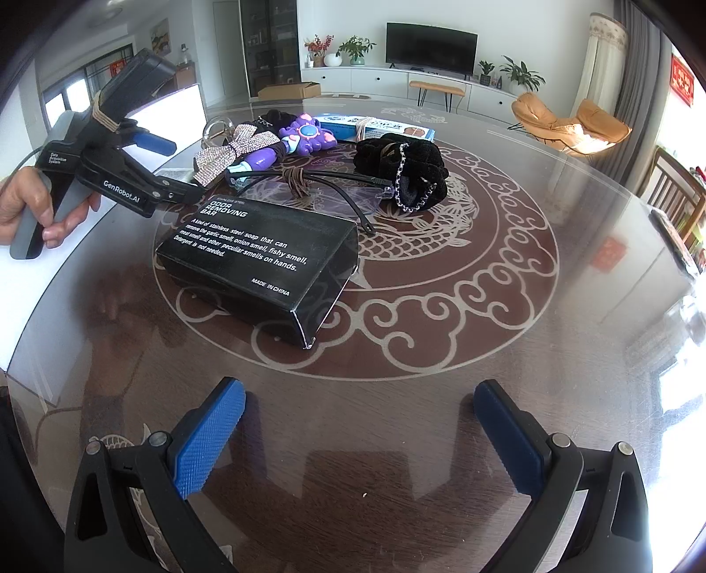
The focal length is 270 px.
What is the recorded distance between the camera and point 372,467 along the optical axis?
9.8cm

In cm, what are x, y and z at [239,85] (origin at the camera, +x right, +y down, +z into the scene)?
(-171.3, -315.4, 270.6)

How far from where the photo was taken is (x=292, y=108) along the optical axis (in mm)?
415

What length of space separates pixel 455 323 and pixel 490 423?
6.1 cm

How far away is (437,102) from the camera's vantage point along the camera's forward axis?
2.01 metres

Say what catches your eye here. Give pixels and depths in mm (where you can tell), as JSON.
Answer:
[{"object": "round glass-topped table", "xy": [441, 418]}, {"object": "glasses", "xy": [338, 175]}, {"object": "black soap box", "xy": [260, 256], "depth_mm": 118}]

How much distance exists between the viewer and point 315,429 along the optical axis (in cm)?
10.7

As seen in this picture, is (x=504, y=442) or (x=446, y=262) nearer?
(x=504, y=442)

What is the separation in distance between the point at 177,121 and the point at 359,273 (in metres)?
0.38

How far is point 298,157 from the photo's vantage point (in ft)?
0.85

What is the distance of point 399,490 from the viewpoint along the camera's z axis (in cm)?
9.1

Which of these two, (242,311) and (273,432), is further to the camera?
(242,311)

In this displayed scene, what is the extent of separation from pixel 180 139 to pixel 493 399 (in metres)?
0.47

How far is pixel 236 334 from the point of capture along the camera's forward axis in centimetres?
13.4

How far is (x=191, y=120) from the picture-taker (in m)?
0.29

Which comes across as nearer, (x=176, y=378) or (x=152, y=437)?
(x=152, y=437)

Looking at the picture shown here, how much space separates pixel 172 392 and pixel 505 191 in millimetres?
317

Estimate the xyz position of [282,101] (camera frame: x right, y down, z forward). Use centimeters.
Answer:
(-16.9, -45.1, 46.9)
